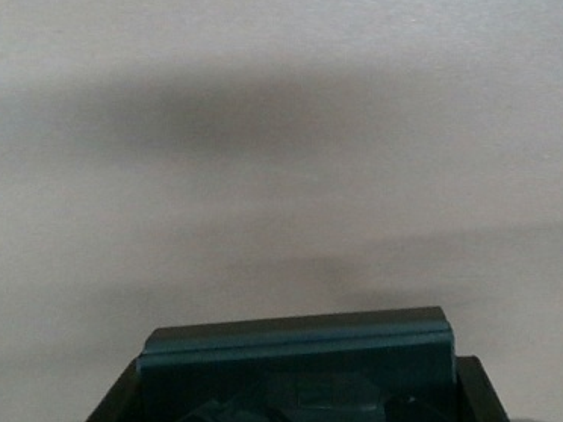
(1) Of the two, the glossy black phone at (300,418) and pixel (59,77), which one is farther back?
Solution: Pixel (59,77)
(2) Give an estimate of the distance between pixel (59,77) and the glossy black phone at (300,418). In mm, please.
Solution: Around 136 mm
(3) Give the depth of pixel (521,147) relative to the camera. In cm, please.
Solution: Around 19.3 cm
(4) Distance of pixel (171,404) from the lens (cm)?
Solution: Around 14.7 cm
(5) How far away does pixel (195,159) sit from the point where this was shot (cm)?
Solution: Around 20.6 cm
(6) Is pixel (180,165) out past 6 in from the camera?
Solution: Yep
